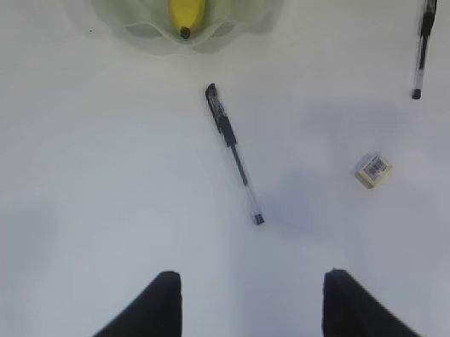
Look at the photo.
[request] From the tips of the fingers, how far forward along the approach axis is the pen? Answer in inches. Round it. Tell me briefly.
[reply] About 12in, forward only.
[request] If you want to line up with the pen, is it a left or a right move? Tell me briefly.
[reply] Pretty sure it's left.
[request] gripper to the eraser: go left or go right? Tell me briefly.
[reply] For the eraser, it's right.
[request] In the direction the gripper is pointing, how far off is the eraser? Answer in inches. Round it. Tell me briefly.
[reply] 12in in the pointing direction.
